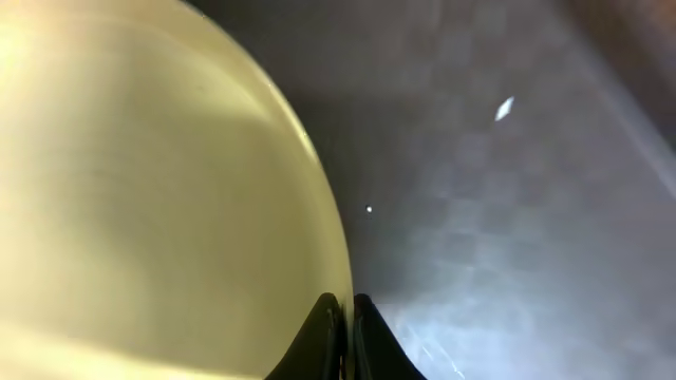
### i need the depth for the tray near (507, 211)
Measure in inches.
5.4 inches

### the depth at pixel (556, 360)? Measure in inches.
5.4 inches

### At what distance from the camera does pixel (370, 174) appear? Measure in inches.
5.4 inches

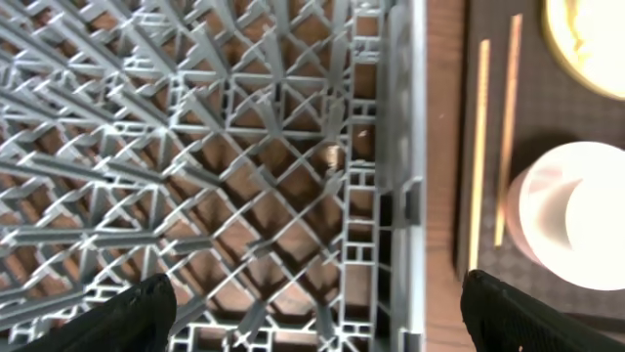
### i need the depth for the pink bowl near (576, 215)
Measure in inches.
8.4 inches

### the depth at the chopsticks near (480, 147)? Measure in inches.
11.9 inches

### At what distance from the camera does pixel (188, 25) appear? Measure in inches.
12.8 inches

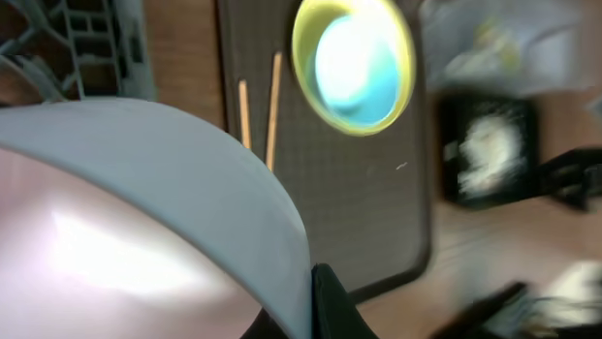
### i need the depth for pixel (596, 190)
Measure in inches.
12.0 inches

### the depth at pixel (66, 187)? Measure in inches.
4.1 inches

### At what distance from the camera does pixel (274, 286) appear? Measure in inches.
2.5 inches

